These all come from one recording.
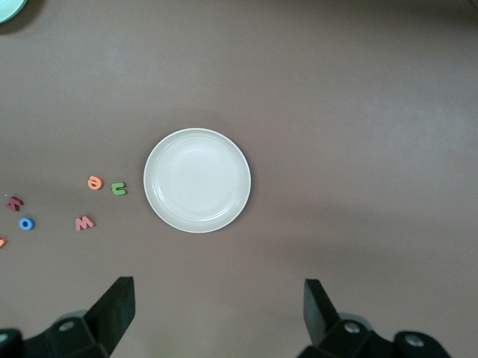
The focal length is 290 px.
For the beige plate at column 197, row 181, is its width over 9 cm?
yes
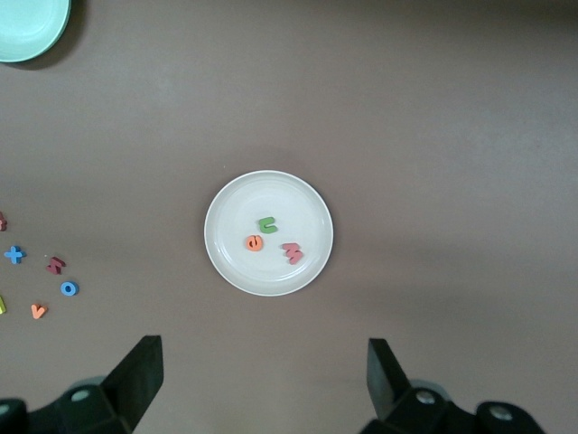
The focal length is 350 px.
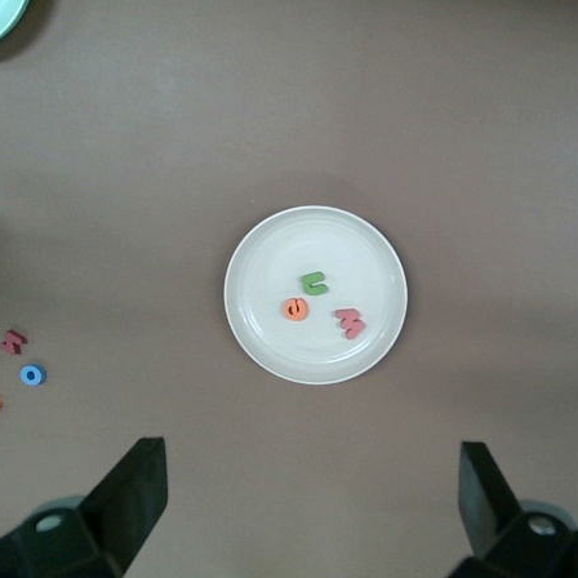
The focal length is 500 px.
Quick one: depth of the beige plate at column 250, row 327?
about 56.3 cm
